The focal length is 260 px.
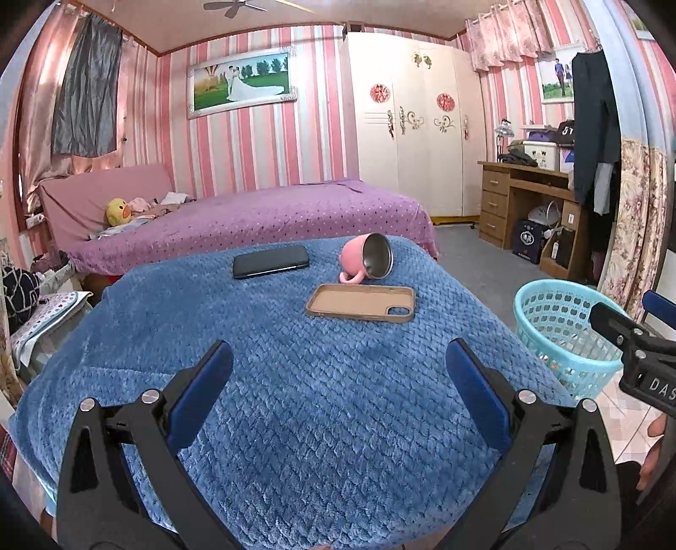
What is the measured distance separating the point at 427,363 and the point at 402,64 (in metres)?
2.89

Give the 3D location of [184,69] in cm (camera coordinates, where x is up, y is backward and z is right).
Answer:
(245.8, -207.9, -188.3)

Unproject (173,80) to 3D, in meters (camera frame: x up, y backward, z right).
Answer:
(2.337, -2.100, -2.027)

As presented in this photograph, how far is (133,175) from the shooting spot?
1.86 m

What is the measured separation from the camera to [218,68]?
2182 mm

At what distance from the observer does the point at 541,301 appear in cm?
38.0

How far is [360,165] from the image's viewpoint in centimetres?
237.1

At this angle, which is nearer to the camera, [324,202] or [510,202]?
[324,202]

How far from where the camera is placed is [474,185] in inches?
102.27

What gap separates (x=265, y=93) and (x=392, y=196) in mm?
2279

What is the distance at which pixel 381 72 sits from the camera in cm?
203.8

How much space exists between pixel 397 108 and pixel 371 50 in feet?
2.36

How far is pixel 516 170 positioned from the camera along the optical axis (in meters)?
1.63

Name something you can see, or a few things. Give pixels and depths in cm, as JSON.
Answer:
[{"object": "phone case", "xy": [361, 301], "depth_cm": 37.5}]

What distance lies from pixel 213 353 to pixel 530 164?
92.72 inches

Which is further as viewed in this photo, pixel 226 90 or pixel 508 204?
pixel 226 90

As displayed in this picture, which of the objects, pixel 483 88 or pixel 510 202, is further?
pixel 483 88

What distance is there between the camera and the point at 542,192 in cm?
138.0
